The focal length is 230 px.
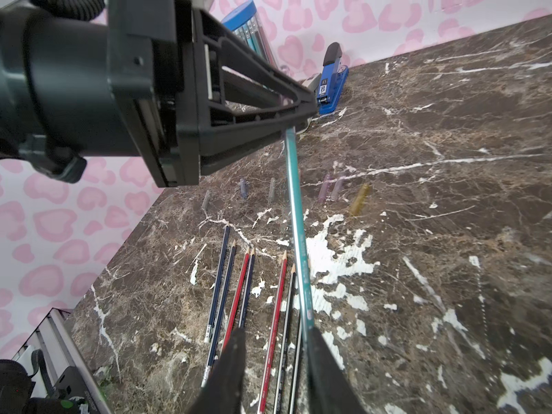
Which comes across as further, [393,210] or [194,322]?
[194,322]

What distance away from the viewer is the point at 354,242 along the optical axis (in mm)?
285

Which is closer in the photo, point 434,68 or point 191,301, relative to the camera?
point 191,301

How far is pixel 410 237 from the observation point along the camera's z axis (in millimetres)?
257

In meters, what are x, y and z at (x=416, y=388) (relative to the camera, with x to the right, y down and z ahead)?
(0.114, 0.137, 0.188)

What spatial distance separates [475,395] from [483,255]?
0.110m

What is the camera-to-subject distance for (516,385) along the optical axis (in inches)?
6.56

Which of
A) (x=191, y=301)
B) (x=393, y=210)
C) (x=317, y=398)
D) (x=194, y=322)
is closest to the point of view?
(x=317, y=398)

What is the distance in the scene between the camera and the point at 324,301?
10.23 inches

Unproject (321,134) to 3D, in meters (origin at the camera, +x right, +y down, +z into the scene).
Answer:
(0.086, -0.127, 0.439)

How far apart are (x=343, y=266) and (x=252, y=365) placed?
0.144m

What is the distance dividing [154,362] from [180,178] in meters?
0.293

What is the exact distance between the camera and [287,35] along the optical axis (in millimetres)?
580

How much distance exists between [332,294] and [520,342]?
147 millimetres

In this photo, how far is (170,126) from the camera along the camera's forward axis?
4.43 inches

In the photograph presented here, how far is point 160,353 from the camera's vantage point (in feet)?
1.048

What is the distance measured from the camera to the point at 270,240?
346 millimetres
